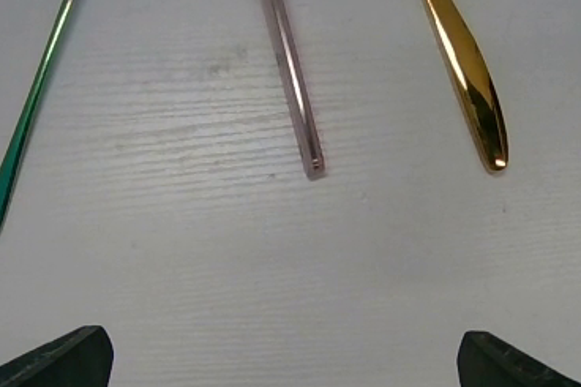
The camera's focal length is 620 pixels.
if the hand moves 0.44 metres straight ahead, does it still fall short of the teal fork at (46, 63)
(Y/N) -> N
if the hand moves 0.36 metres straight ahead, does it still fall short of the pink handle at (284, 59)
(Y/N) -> N
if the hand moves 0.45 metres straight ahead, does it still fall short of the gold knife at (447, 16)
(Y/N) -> N
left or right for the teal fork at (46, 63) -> Left, judging by the image.
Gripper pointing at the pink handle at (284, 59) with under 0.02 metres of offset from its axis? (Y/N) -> N
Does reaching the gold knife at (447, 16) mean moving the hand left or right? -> Right, I think.
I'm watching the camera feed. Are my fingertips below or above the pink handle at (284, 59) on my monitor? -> The fingertips appear below the pink handle at (284, 59) in the photo.
